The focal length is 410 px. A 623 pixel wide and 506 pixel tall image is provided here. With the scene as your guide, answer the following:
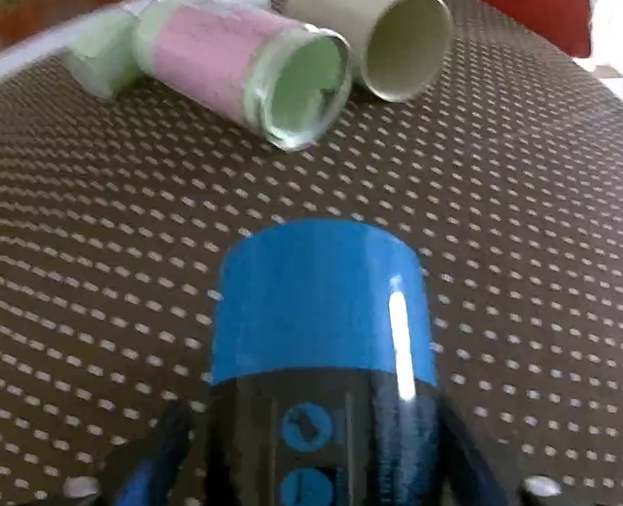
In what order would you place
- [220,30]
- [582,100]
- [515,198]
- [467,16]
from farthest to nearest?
[467,16] > [582,100] > [515,198] > [220,30]

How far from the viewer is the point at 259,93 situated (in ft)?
0.61

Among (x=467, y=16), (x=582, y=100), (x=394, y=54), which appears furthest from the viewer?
(x=467, y=16)

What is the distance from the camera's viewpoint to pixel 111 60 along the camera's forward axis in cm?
23.3

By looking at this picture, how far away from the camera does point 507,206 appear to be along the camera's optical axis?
0.686 ft

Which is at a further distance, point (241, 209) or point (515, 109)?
point (515, 109)

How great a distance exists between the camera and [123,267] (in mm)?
176

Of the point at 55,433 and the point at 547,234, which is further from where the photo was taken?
the point at 547,234

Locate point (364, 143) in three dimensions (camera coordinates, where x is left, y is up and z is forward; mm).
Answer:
(-30, 64, 230)

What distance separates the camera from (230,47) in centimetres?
18.7

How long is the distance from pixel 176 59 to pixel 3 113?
0.625 feet

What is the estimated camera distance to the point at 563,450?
131 mm

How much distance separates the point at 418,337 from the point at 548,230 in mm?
151

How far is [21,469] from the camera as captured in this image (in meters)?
0.12

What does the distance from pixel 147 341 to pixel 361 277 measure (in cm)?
10.2

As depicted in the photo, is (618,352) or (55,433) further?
(618,352)

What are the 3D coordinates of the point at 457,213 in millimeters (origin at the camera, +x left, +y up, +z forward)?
(-76, 22, 203)

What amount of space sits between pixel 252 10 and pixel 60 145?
15.0 centimetres

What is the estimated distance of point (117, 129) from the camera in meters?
0.24

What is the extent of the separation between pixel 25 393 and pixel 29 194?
0.13 meters

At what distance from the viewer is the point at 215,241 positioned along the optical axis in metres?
0.19

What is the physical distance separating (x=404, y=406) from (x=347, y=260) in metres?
0.04

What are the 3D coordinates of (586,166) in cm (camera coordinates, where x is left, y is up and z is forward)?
(-19.6, 6.8, 24.1)
